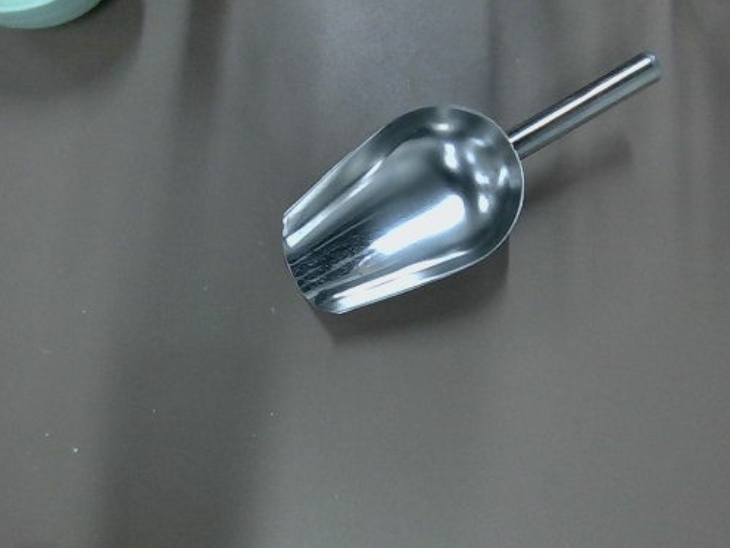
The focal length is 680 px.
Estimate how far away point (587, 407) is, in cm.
41.0
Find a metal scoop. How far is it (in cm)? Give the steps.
Position in the image: (420, 201)
Opposite edges: (446, 106), (506, 236)
Size in pixels = √((506 − 446)² + (236 − 106)²) = 143 px
True size ≈ 8.2 cm
Distance from the camera = focal length × true size / size in pixels = 680 × 8.2 / 143 = 39.0 cm
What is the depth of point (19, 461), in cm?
40.3
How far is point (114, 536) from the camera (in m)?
0.40
